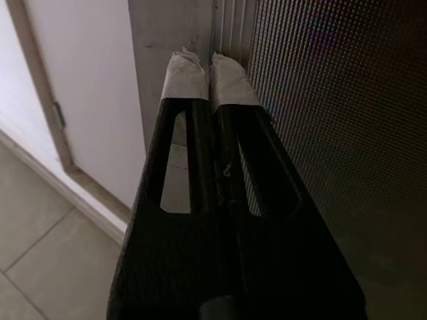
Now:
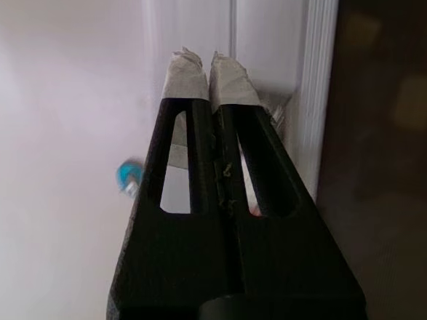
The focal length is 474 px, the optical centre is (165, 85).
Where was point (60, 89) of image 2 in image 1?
out of view
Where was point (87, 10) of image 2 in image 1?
out of view
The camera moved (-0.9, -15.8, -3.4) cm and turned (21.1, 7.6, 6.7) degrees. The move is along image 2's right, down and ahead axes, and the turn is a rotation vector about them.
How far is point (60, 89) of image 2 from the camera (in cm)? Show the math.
Same point in image 1: out of view, so can't triangulate
Depth by eye ≈ 56.0 cm
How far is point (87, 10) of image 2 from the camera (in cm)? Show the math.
Same point in image 1: out of view, so can't triangulate
Depth by eye ≈ 48.5 cm
